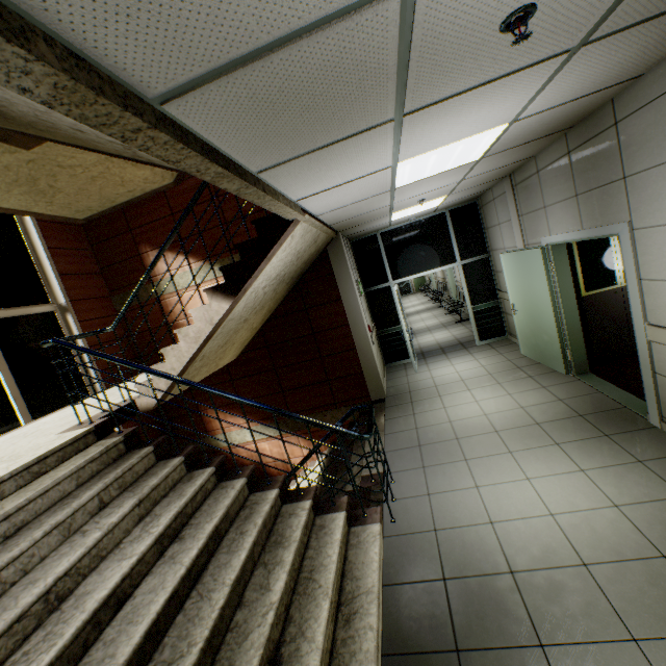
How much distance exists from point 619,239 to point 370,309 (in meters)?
5.30

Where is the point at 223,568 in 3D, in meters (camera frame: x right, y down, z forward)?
(-0.80, 1.72, 2.43)

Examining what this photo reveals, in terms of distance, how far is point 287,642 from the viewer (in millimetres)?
2133

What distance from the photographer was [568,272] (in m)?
4.85

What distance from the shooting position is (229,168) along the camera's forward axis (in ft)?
6.18

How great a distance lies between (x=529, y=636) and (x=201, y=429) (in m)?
6.74

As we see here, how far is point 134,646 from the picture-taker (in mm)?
1825

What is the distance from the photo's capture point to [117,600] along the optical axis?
2.11 metres

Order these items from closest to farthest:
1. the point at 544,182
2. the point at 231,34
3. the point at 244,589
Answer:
the point at 231,34, the point at 244,589, the point at 544,182

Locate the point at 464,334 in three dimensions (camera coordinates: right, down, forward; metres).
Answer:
(3.69, 0.04, 9.33)

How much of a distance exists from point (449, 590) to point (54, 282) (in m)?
7.43

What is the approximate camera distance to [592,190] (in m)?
3.60

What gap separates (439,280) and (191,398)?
42.1ft

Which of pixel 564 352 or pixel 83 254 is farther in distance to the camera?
pixel 83 254

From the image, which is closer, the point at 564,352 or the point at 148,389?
the point at 148,389

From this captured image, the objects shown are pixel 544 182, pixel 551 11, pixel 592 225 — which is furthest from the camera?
pixel 544 182

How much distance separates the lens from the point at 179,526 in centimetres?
273

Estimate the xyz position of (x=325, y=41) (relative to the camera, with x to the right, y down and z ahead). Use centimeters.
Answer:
(-3, -106, 121)

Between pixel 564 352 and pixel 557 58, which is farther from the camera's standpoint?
pixel 564 352

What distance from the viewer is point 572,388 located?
15.8 ft

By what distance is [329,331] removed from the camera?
650 centimetres

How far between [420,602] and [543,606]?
32.2 inches

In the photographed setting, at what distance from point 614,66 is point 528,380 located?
4.34 meters
